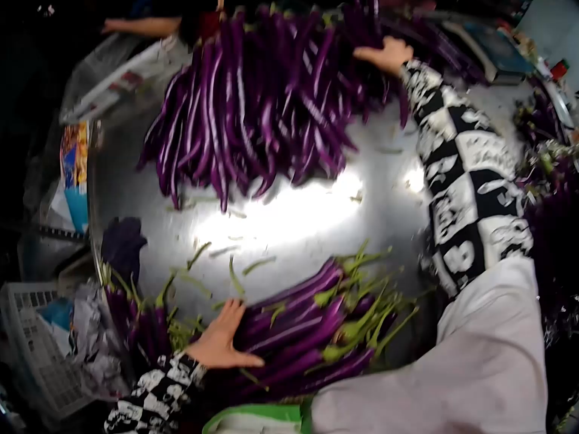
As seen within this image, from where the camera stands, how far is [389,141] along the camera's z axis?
502 mm

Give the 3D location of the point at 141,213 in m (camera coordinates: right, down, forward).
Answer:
(-0.396, -0.009, 0.532)

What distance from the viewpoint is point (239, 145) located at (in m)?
0.422

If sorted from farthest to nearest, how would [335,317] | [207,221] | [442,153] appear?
1. [207,221]
2. [335,317]
3. [442,153]

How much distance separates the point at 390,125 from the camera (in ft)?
1.663

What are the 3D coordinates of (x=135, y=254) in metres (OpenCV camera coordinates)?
(-0.408, 0.101, 0.513)

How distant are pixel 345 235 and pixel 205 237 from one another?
31.3cm

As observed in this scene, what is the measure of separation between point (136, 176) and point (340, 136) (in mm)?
560

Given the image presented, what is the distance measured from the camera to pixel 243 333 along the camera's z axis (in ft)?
1.383

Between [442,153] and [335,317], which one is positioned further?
[335,317]

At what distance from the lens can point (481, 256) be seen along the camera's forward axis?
0.139m

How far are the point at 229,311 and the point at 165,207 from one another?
30.1cm

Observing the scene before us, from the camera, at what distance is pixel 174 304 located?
501mm

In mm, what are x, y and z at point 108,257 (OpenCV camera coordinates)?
(-492, 112, 483)

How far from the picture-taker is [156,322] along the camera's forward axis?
47.0 centimetres

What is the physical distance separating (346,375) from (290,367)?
0.096 metres

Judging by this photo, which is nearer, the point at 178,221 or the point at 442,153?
the point at 442,153

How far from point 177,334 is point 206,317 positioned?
0.351 ft

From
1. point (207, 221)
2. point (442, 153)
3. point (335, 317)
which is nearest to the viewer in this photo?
point (442, 153)

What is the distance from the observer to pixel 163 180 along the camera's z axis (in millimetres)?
493

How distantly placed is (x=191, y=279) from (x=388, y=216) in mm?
472

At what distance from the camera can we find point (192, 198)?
524 mm
